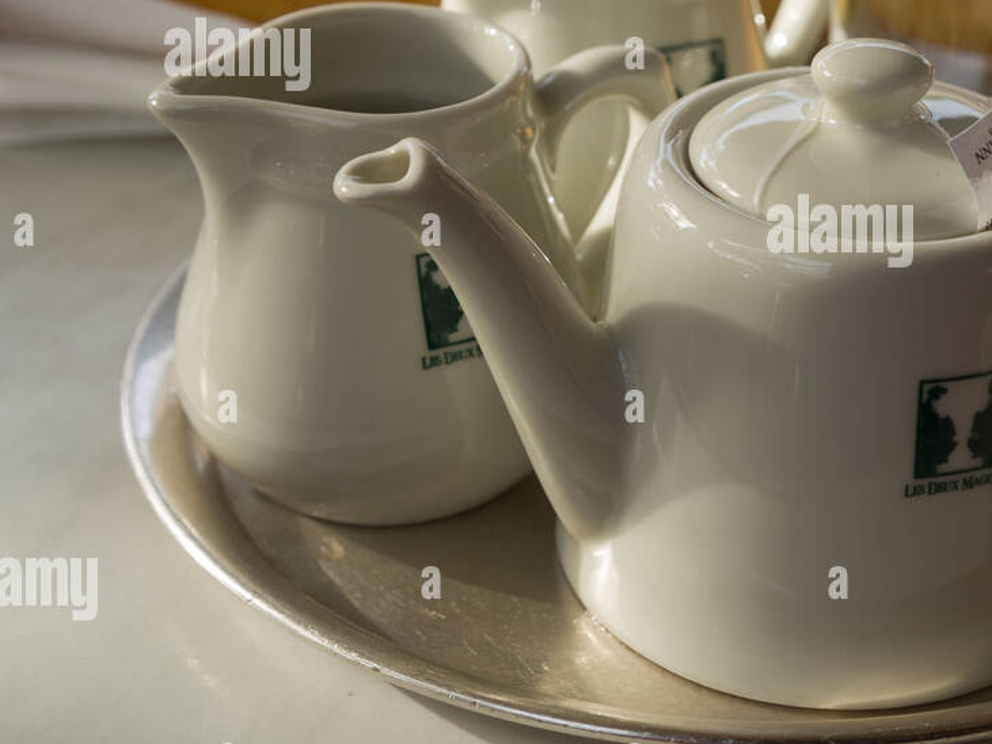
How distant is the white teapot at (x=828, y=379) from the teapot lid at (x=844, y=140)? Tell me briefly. I get 5 centimeters.
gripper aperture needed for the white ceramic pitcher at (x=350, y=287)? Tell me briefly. Looks like 12 centimeters.
